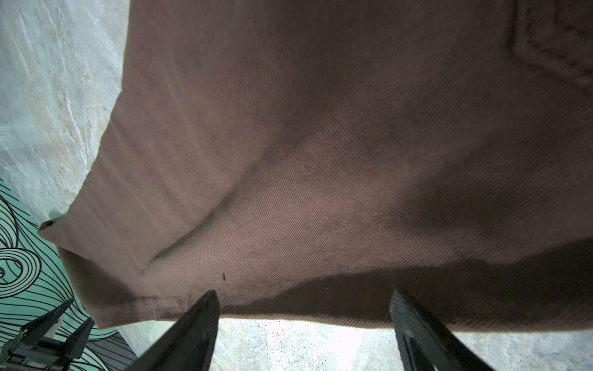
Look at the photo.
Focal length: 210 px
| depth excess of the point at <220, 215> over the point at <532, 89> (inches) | 4 |
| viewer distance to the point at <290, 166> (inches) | 5 |
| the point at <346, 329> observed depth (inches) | 7 |
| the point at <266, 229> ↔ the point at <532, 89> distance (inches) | 6 |
